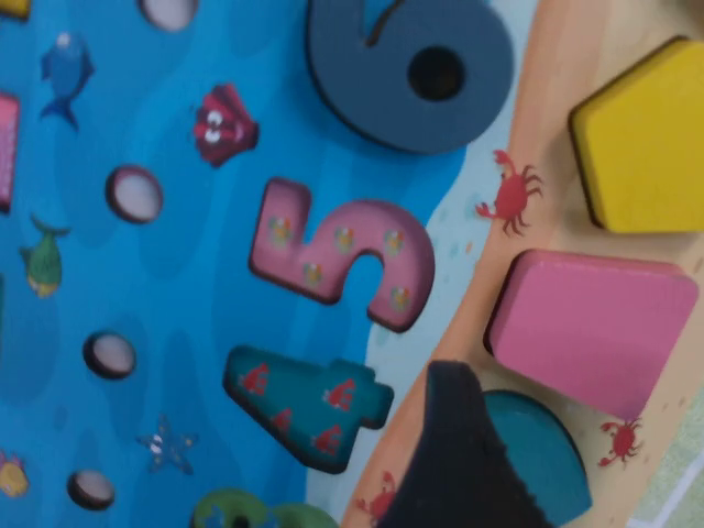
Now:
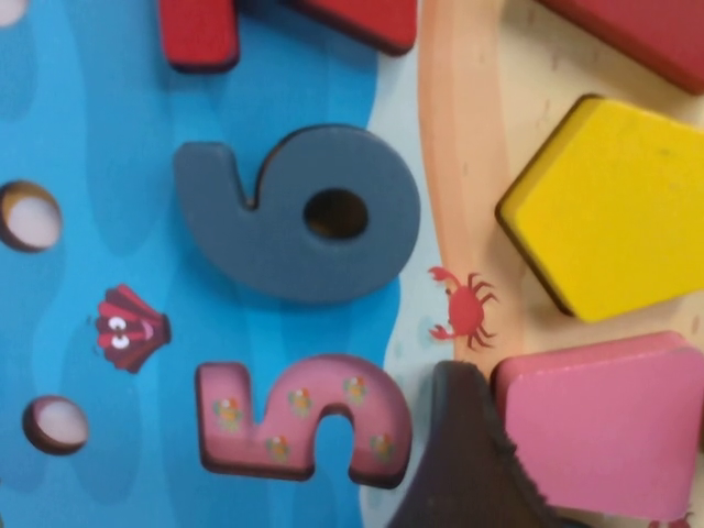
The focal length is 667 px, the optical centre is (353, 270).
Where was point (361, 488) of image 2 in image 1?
[373, 326]
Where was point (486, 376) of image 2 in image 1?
[509, 260]
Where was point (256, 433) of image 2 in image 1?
[298, 256]
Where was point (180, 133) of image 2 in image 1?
out of view
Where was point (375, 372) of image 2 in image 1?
[416, 230]
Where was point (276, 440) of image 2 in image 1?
[313, 267]
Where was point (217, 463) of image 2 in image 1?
[258, 271]
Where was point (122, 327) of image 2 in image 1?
[218, 123]
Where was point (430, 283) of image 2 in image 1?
[490, 163]
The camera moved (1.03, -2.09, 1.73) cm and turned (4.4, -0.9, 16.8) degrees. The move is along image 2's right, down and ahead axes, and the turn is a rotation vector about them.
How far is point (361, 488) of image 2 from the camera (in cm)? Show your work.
Match in image 1: (373, 326)
Lens distortion: small
With the camera's turn undone = (373, 326) rotated by (-4.4, 0.9, -16.8) degrees = (407, 368)
Disparity in y = 368 - 488 = -120 px
Pixels from centre = 368 - 270 = 98 px
Depth = (focal length · move down - pixels from centre · move ahead) / disparity = (667 · (-2.09) - 98 · 1.73) / (-120) = (-1394.03 - 169.54) / (-120) = -1563.57 / (-120) = 13.0 cm
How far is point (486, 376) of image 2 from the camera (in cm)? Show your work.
Match in image 1: (509, 260)
Lens distortion: small
With the camera's turn undone = (509, 260) rotated by (-4.4, 0.9, -16.8) degrees = (518, 264)
Disparity in y = 264 - 376 = -112 px
Pixels from centre = 264 - 270 = -6 px
Depth = (focal length · move down - pixels from centre · move ahead) / disparity = (667 · (-2.09) - (-6) · 1.73) / (-112) = (-1394.03 - (-10.38)) / (-112) = -1383.65 / (-112) = 12.4 cm
